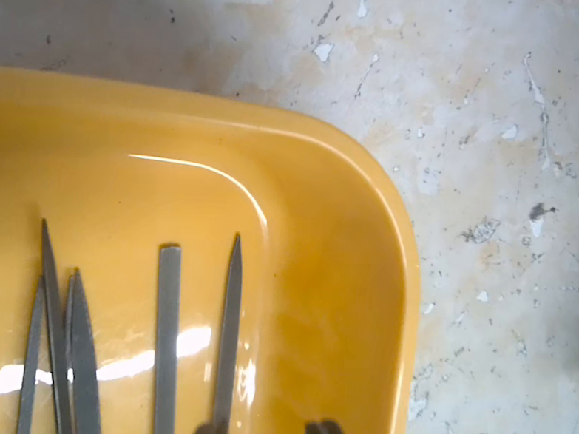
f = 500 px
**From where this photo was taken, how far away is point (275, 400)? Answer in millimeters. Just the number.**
198

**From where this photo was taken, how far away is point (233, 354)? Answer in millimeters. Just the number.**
192

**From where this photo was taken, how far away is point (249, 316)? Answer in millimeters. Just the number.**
193

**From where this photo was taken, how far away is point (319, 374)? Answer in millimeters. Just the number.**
178

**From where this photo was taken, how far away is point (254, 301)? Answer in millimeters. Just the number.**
192

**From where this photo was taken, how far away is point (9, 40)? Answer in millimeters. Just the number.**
142

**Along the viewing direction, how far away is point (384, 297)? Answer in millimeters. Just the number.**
147

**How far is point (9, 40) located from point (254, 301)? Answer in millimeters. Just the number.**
116

